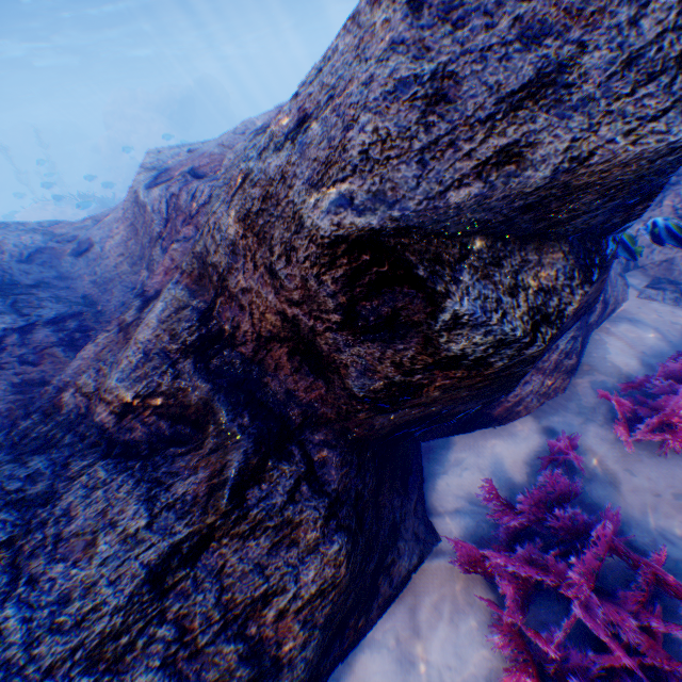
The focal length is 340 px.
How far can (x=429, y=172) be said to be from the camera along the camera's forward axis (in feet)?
4.73

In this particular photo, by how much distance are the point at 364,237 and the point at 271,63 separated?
80855 mm

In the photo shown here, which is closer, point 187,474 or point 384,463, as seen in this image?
point 187,474

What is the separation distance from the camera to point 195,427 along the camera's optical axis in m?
2.29

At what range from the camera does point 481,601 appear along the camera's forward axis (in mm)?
2805

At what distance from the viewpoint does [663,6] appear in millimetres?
1297

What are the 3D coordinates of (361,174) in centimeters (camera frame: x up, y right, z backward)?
(74, 9, -150)

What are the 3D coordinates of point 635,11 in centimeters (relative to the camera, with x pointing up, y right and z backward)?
(128, 114, -132)

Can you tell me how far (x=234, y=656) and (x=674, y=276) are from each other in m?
6.70

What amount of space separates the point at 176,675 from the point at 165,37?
46527 millimetres

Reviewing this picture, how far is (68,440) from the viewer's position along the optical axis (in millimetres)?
2242

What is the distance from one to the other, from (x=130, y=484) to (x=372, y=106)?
2375 millimetres

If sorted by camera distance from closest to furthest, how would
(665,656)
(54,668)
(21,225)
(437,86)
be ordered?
(437,86)
(54,668)
(665,656)
(21,225)

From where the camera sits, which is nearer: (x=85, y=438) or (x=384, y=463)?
(x=85, y=438)

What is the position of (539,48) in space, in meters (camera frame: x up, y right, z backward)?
(1.19, 0.81, -1.39)

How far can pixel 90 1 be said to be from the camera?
2169 centimetres

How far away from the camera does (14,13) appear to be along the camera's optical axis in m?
20.7

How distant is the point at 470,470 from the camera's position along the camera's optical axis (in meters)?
3.54

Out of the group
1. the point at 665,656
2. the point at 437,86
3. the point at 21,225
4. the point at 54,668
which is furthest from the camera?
the point at 21,225

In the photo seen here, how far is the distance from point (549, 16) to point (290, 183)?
1.27m

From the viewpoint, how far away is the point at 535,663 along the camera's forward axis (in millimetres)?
2418

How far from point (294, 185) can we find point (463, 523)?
3.26 metres
